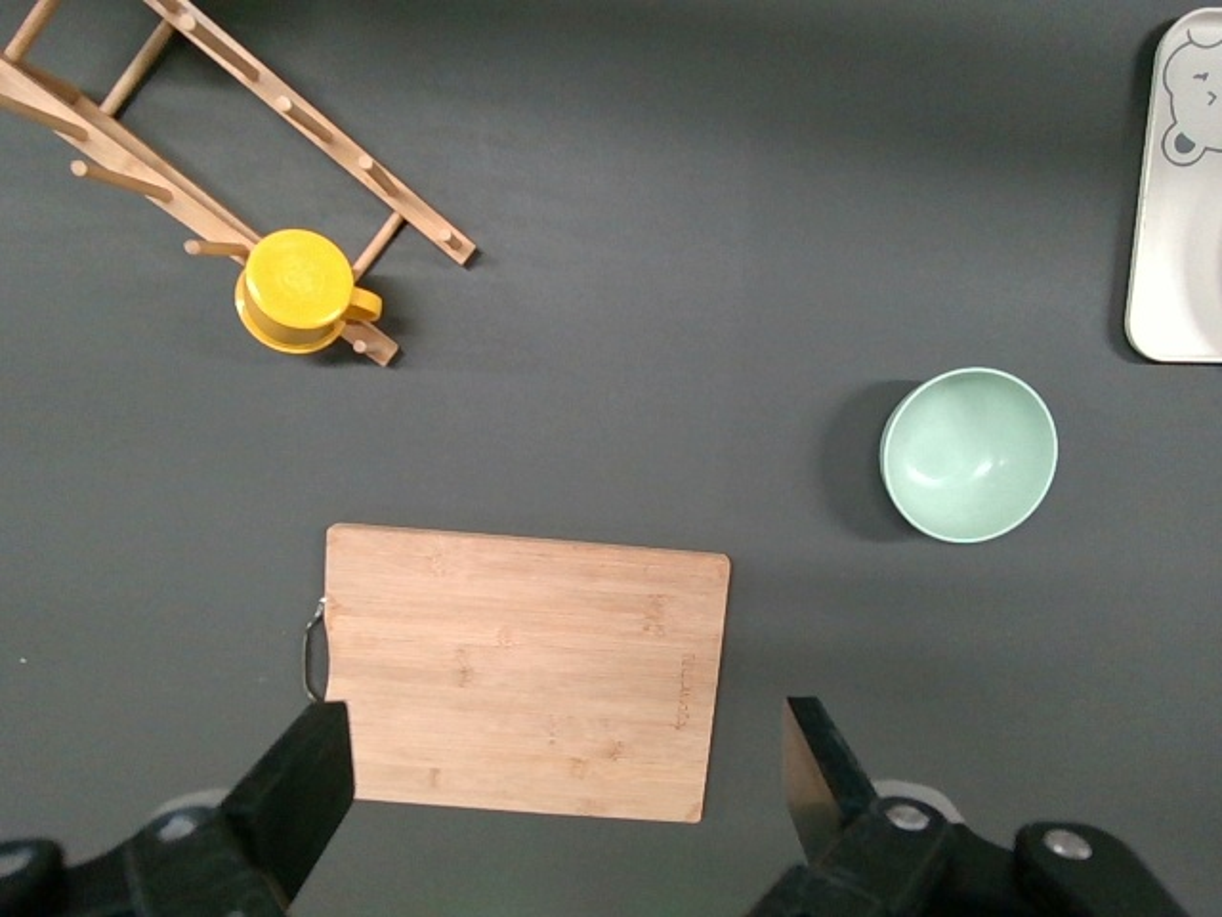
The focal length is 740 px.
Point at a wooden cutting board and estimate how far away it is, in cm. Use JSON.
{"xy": [516, 673], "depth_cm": 62.1}
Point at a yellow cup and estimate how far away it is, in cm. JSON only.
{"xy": [298, 295], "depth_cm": 48.3}
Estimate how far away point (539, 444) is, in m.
0.607
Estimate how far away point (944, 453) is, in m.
0.606
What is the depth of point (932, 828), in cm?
10.2
